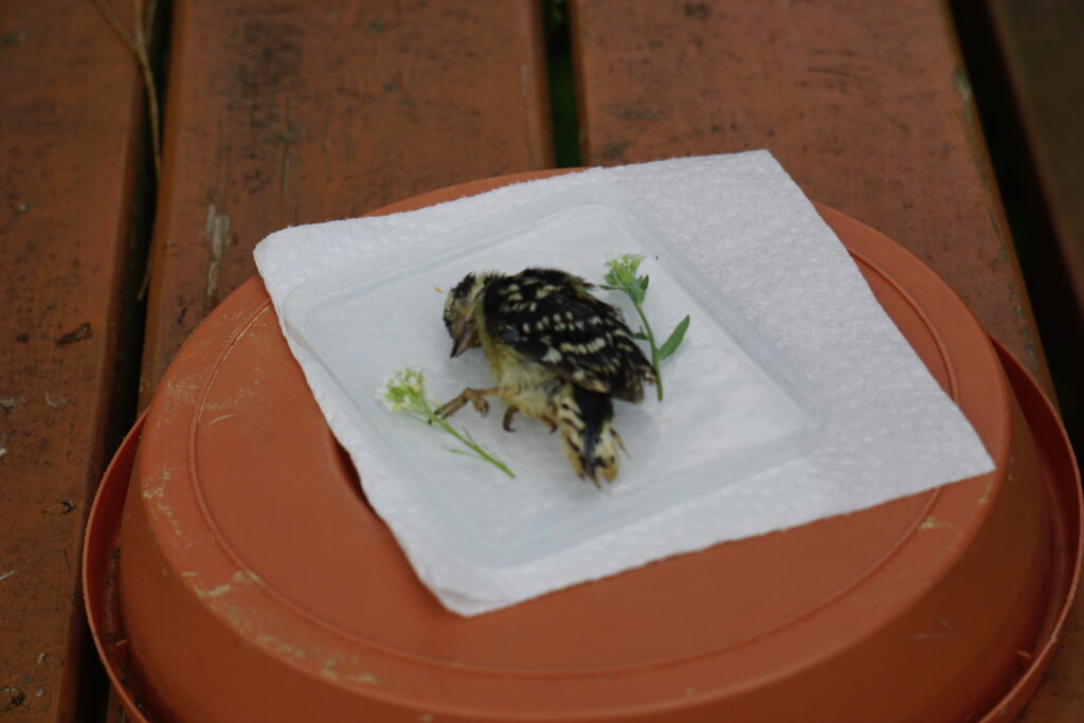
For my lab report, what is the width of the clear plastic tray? 4.9in
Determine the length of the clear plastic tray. 7.0in
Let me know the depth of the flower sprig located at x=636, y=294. 23.9in
